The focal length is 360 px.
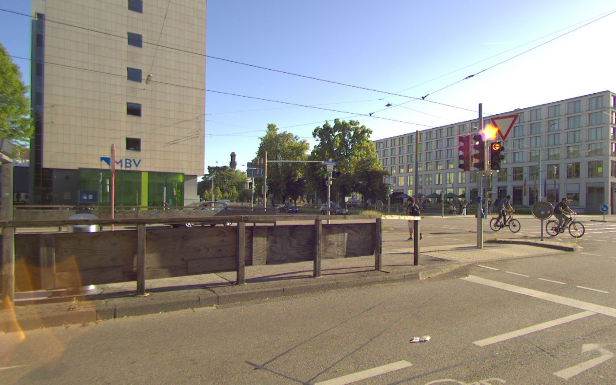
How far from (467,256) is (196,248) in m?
6.89

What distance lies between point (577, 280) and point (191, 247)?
7166mm

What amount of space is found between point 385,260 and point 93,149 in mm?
34644

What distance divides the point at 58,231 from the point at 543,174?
301ft

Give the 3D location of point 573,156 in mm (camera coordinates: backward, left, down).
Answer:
(-73286, -54345, -7076)

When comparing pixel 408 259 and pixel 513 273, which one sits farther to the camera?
pixel 408 259

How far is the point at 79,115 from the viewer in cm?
3405

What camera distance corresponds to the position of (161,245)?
17.2 ft

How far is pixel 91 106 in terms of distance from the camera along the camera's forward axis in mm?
34524

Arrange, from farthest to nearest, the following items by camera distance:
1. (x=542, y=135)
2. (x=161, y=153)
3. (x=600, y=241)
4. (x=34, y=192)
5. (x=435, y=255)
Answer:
(x=542, y=135) → (x=34, y=192) → (x=161, y=153) → (x=600, y=241) → (x=435, y=255)

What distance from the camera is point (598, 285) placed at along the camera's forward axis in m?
6.50

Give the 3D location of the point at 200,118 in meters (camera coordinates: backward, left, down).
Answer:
(-39.37, 11.48, -7.59)

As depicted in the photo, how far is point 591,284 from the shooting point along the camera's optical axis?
6.56 metres

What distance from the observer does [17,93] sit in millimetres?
28947

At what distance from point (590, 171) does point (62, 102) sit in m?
86.7

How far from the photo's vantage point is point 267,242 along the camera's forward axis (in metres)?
6.04

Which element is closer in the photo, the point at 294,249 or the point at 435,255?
the point at 294,249

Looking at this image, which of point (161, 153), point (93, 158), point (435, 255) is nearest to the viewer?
point (435, 255)

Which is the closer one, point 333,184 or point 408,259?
point 408,259

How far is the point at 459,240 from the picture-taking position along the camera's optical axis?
42.5 ft

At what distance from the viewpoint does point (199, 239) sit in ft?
18.0

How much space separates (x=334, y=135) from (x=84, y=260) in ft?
198

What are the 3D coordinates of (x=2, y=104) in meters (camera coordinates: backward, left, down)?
(-27.22, 22.43, -6.18)
